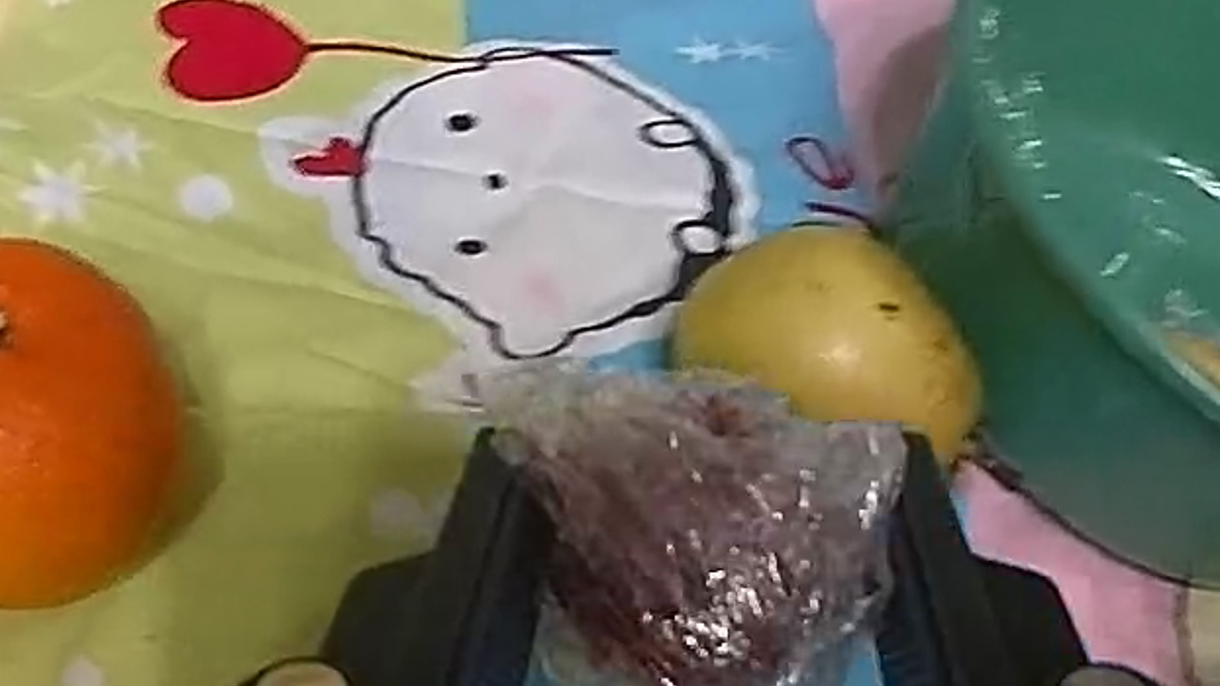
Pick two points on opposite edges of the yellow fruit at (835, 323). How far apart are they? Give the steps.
Actual size ≈ 6.2 cm
Edge pixels: (705, 274), (980, 379)
Size in pixels = √((980 - 705)² + (379 - 274)²) = 294 px
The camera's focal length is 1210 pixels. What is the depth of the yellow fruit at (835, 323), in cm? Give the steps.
Distance from the camera = focal length × actual size / size in pixels = 1210 × 6.2 / 294 = 25.5 cm
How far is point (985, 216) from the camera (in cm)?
26.8
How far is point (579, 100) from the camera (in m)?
0.328
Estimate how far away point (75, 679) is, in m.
0.173
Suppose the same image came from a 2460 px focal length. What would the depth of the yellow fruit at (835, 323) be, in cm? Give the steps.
Distance from the camera = focal length × actual size / size in pixels = 2460 × 6.2 / 294 = 51.9 cm
